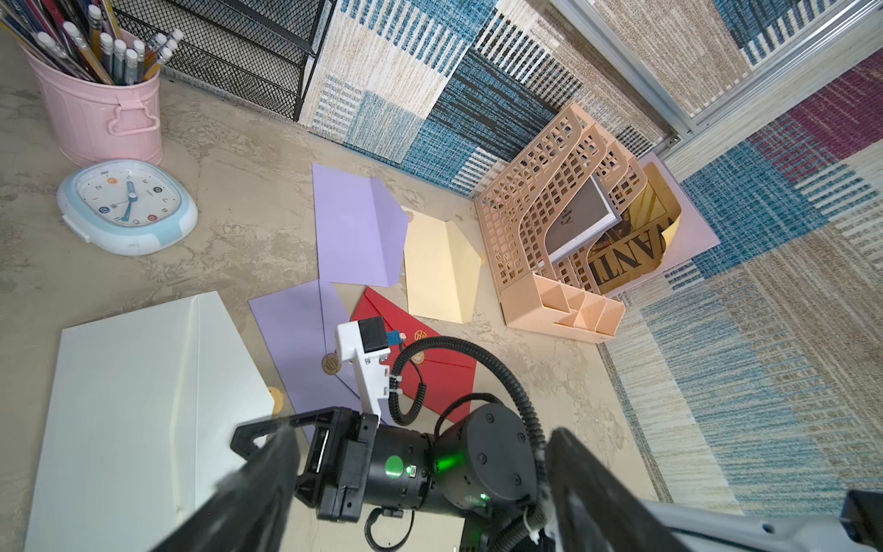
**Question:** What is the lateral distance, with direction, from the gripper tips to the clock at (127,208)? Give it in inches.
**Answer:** Close to 12.0 in to the left.

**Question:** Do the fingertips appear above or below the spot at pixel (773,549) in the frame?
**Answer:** In the frame, the fingertips are above the spot at pixel (773,549).

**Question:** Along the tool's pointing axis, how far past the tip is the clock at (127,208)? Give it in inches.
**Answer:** 9.6 in forward.

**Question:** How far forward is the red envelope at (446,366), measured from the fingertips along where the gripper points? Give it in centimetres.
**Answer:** Roughly 29.9 cm.

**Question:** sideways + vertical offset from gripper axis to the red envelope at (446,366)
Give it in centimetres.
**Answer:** Move 3.0 cm to the right and 25.6 cm down.

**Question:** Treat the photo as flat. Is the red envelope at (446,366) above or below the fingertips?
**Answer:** The red envelope at (446,366) appears above the fingertips in the photo.

